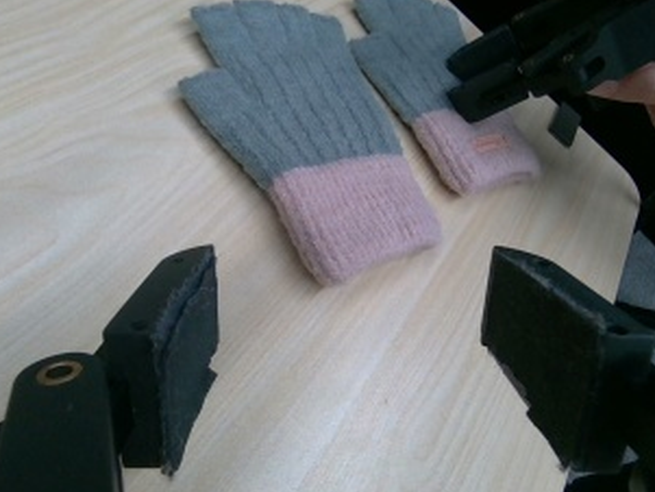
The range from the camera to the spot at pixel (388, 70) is 27.7cm.
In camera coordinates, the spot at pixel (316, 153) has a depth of 21.8cm.
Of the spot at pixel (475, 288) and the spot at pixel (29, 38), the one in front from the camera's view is the spot at pixel (29, 38).
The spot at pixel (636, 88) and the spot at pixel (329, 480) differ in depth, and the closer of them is the spot at pixel (329, 480).
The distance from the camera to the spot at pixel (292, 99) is 23.1cm.
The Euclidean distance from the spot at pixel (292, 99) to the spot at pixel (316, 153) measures 3.4cm.
